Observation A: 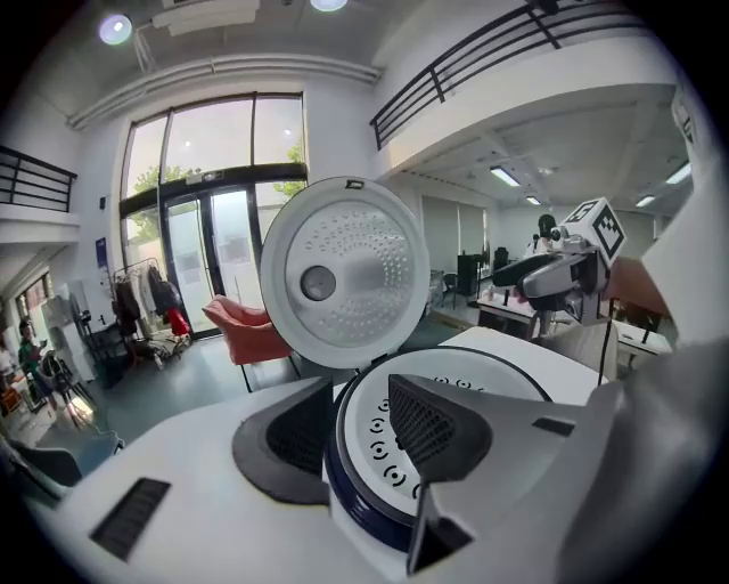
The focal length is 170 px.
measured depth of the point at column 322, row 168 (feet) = 8.2
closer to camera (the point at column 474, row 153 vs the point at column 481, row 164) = point at column 474, row 153
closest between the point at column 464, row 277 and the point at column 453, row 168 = point at column 453, row 168
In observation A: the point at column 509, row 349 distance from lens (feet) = 1.7
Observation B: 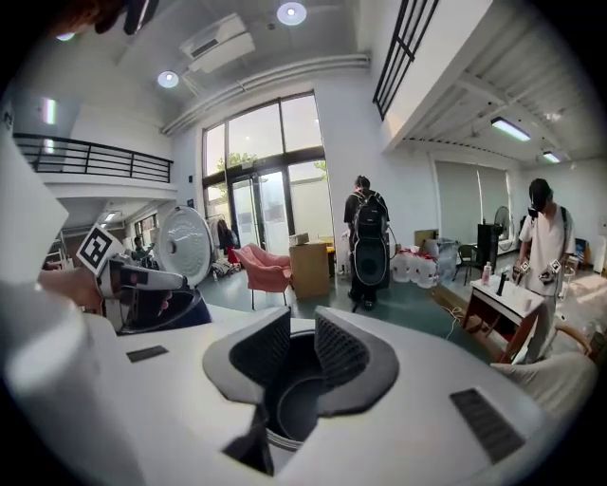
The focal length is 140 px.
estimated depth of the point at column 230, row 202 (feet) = 11.3
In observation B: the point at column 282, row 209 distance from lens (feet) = 10.8
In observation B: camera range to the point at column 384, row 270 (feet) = 4.1
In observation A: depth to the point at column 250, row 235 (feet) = 8.1
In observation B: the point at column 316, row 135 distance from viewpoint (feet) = 9.4
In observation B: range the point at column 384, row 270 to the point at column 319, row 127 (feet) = 10.8
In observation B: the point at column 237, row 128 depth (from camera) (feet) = 10.5
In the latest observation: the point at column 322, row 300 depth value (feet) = 6.3
